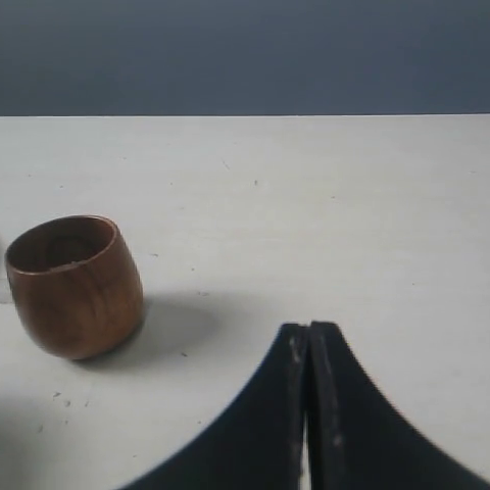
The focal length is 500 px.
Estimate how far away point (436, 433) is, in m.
0.292
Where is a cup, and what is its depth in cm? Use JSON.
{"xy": [75, 287], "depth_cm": 29.6}
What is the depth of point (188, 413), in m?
0.305
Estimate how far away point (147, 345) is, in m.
0.350
